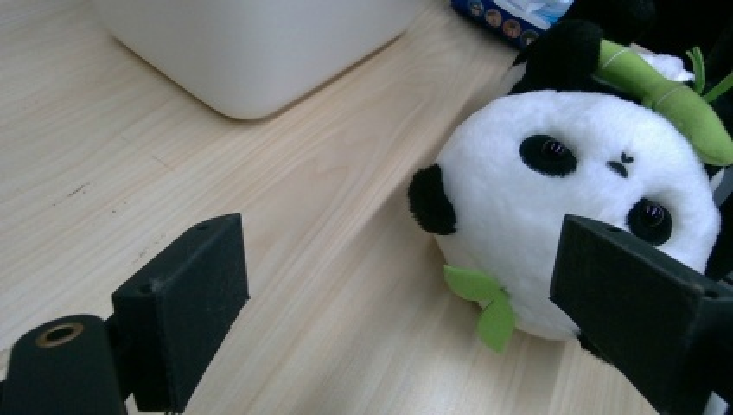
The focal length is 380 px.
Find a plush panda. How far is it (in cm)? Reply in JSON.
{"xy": [571, 149], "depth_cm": 16.5}
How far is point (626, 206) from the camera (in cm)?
14.8
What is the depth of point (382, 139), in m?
0.289
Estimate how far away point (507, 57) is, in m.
0.404
